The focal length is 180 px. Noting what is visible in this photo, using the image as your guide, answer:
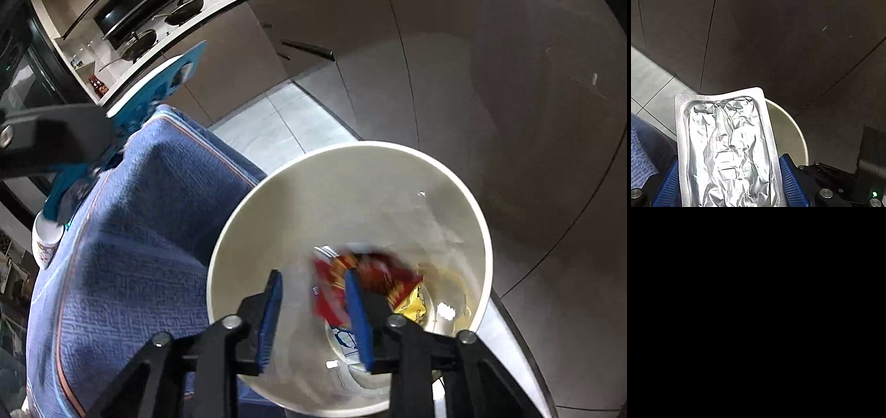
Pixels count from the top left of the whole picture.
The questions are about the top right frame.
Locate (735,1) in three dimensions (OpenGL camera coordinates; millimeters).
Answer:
(-45, 232, -363)

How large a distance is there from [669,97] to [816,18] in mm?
661

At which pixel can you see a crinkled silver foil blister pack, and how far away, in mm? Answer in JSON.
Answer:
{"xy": [728, 158], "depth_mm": 115}

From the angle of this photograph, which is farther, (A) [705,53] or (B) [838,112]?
(A) [705,53]

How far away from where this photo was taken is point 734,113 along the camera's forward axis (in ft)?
0.429

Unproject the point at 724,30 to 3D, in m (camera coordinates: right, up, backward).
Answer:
(-0.083, 0.192, -0.440)

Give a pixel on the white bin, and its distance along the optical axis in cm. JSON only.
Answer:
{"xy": [797, 134], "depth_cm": 27.4}

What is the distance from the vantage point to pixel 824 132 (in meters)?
0.535

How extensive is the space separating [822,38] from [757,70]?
0.209 meters

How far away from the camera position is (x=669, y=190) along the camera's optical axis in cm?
7.9

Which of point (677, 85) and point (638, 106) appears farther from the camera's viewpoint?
point (677, 85)

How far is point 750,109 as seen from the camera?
0.437 feet

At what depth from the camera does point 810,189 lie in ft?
0.273

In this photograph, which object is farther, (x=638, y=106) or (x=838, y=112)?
(x=638, y=106)

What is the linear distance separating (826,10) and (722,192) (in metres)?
0.333

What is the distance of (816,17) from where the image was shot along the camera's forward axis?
30.9 centimetres

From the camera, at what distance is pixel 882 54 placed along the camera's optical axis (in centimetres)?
28.6

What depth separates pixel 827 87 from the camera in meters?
0.417

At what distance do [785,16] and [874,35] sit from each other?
18.4 cm
